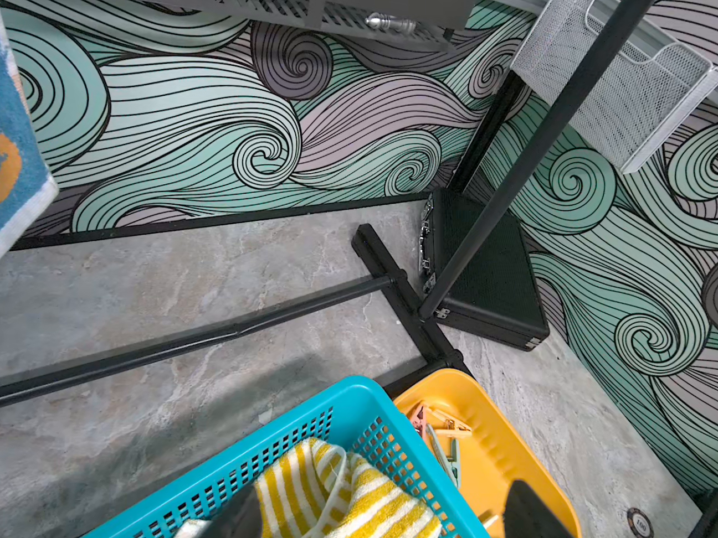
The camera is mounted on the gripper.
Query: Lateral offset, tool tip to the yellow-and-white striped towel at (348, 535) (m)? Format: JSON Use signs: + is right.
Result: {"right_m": -0.026}
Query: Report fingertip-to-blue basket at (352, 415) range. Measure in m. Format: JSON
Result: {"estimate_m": 0.332}
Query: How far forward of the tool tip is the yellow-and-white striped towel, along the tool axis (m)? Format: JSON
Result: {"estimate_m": 0.104}
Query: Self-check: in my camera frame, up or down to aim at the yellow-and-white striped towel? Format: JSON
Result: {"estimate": "down"}
